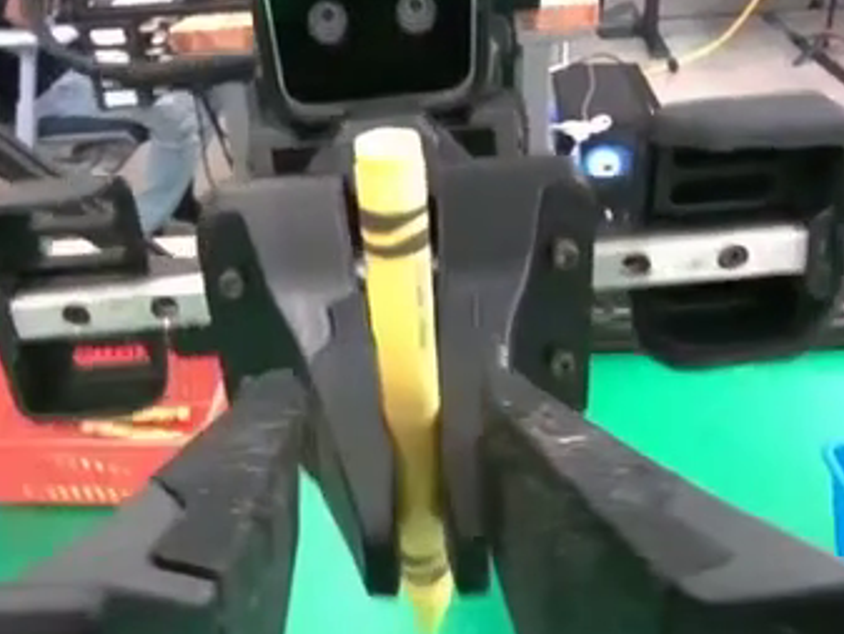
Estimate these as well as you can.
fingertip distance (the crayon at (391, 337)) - 1cm.
